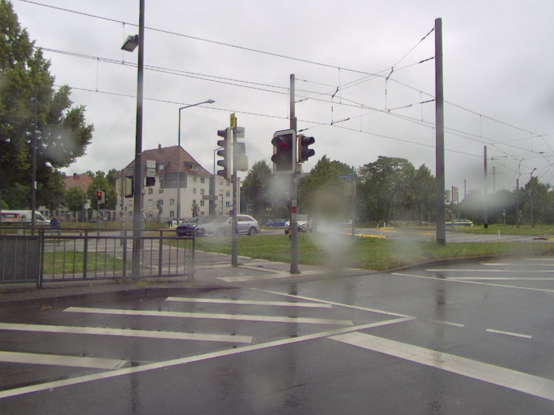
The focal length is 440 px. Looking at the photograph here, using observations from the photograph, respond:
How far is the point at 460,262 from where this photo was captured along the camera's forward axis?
12339 mm

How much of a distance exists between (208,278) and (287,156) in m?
3.24

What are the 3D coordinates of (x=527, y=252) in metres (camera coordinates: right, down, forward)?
(7.78, 1.37, 14.90)

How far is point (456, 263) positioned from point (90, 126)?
77.7ft

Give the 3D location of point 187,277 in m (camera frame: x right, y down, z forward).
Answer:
(-1.73, 1.30, 8.29)

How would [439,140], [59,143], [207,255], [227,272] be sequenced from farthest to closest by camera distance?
[59,143], [439,140], [207,255], [227,272]

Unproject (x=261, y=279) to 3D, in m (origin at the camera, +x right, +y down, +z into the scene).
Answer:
(-0.33, 1.40, 8.93)

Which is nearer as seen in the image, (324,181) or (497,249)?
(497,249)

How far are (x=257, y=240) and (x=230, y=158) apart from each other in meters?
8.75

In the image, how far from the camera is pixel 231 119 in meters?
12.1

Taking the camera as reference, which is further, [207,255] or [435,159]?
[435,159]

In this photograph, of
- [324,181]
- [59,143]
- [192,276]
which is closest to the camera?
[192,276]

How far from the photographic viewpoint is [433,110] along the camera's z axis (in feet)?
58.4

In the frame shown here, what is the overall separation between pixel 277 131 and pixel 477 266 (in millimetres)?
5895

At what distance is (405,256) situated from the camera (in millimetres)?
11948

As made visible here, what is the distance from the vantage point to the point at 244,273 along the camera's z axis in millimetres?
9674

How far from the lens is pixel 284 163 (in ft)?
33.4

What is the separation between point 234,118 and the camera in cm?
1227

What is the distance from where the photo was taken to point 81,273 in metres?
8.77

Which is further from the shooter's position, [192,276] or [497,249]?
[497,249]

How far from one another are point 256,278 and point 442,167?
37.8ft

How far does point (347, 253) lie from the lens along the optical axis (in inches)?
527

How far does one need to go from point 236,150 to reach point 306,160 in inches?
114
